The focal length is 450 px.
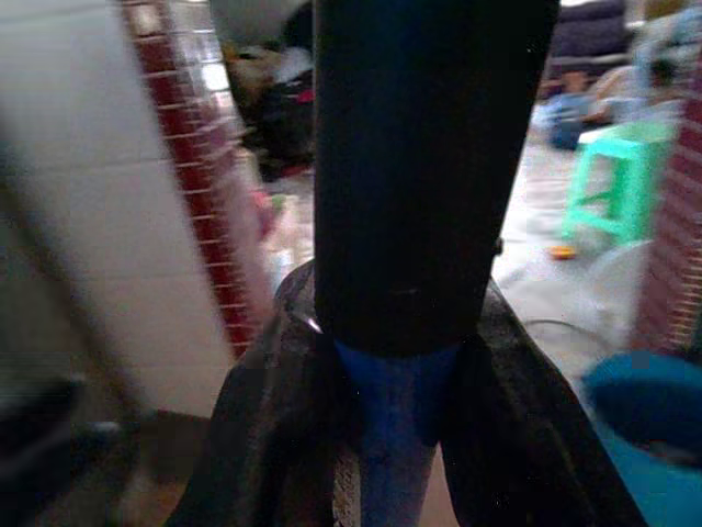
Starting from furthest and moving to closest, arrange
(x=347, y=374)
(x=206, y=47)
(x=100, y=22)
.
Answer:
(x=206, y=47) > (x=100, y=22) > (x=347, y=374)

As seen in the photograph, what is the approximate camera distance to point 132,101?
69.4 centimetres

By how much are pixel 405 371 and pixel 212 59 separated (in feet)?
2.966

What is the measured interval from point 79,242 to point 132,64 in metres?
0.381

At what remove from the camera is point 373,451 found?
0.253 feet

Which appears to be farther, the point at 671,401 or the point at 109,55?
the point at 671,401

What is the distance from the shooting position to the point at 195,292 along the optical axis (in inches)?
34.35

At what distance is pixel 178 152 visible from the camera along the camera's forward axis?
2.404 ft

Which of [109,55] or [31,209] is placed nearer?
[109,55]

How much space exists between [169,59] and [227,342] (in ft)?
1.766

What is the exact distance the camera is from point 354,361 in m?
0.067

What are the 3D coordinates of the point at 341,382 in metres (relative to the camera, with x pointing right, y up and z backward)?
(-0.001, -0.019, -0.067)

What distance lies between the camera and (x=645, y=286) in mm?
987

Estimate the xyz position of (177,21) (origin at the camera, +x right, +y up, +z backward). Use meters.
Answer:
(-0.271, 0.372, -0.702)

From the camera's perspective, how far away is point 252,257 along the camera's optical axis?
94.7cm

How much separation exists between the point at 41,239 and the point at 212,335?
38.0 centimetres

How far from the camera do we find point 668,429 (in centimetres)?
88.9

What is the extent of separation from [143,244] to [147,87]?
11.55 inches

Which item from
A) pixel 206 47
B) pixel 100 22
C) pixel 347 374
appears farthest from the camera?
pixel 206 47

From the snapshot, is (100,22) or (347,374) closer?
(347,374)

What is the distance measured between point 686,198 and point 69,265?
1.208 metres

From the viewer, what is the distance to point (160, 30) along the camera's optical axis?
25.36 inches

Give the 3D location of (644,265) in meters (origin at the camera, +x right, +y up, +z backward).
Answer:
(0.651, -0.015, -0.983)
